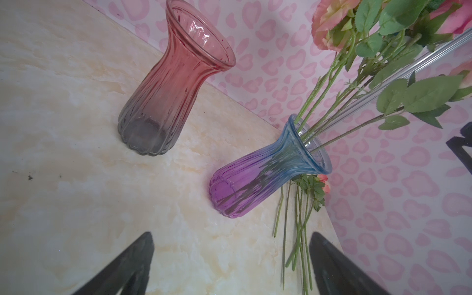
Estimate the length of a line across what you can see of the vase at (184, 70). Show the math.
Physical span ~ 22.2 cm
Opposite edges: (150, 155), (206, 19)
Span in the image = sqrt((206 - 150)**2 + (155 - 19)**2) = 147 px
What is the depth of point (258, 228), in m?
0.400
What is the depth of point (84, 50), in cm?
33.4
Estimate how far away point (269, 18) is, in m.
0.504
